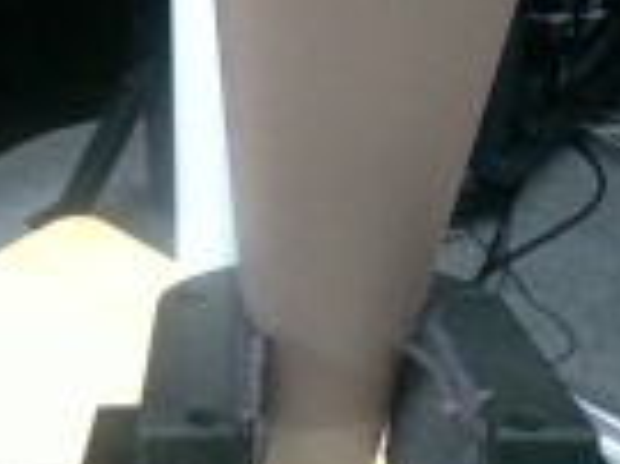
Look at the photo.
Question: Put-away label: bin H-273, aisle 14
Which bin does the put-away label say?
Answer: Bin H-273

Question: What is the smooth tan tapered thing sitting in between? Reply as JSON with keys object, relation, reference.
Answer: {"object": "tan tapered thing", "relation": "between", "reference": "dark gripper jaws"}

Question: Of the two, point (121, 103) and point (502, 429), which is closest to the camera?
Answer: Point (502, 429).

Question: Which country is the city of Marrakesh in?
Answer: Marrakesh is in Morocco.

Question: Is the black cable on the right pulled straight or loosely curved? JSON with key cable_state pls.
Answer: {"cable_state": "loosely curved"}

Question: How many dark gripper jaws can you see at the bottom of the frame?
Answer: Two jaws

